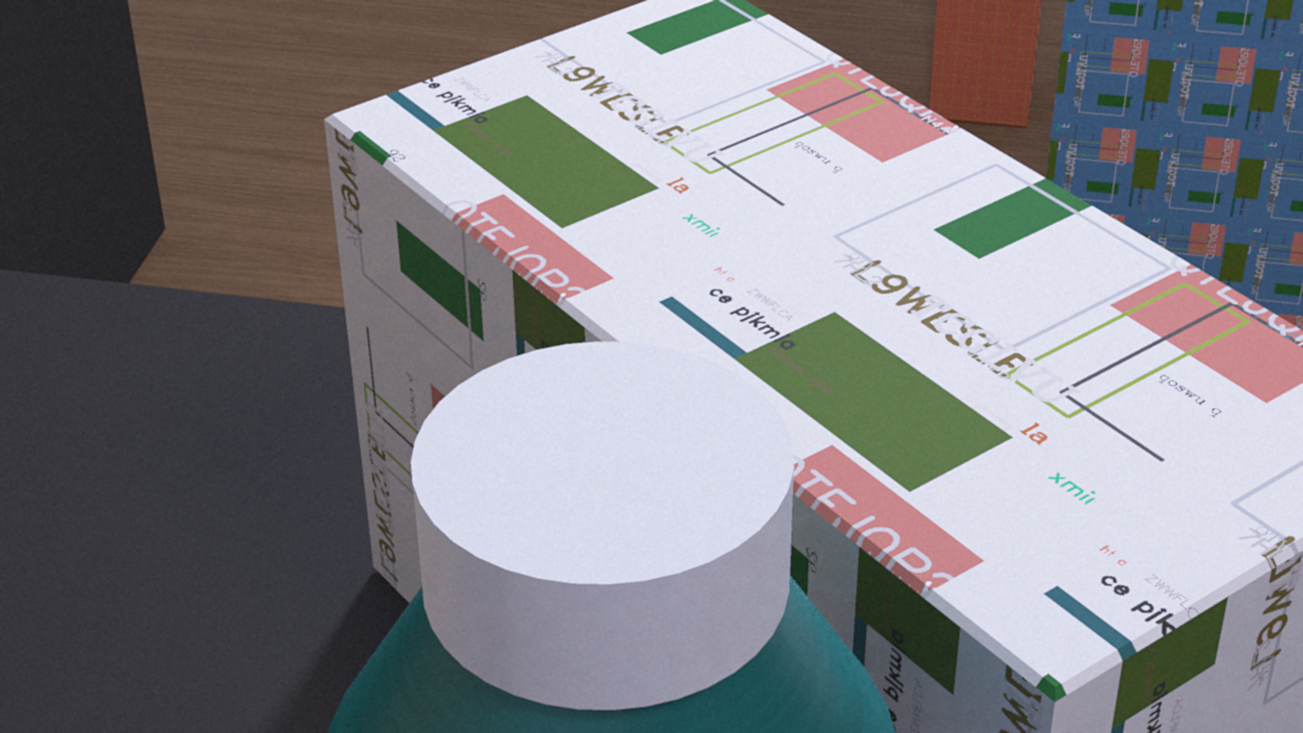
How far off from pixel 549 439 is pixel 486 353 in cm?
9.3

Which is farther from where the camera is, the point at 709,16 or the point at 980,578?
the point at 709,16

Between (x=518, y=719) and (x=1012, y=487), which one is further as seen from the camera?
(x=1012, y=487)

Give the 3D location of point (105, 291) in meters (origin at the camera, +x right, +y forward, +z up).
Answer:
(-0.094, 0.387, 0.013)

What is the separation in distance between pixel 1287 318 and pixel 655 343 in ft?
4.288

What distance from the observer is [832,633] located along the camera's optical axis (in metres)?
0.196

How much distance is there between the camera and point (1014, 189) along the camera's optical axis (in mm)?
268

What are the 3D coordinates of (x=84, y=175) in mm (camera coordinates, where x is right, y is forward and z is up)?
(-390, 1550, 131)

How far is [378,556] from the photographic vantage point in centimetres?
32.6

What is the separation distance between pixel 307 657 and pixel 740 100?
10.0 cm

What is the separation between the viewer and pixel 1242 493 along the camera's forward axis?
22.3cm

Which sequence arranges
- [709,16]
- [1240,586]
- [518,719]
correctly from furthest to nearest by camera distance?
[709,16], [1240,586], [518,719]

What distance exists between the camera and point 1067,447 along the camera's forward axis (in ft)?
0.752

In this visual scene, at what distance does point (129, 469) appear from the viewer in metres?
0.349

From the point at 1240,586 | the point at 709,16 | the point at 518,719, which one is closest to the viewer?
the point at 518,719

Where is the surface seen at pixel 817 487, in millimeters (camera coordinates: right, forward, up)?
(17, 225, -12)

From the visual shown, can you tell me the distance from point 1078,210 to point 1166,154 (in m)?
1.201

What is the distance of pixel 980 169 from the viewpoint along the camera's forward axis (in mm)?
272

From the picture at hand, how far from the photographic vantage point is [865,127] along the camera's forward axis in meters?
0.280

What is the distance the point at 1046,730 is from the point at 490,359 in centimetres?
9.2

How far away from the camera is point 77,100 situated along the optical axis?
152.7 centimetres

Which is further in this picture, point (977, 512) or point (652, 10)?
point (652, 10)

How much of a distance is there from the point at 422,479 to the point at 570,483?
0.038 ft
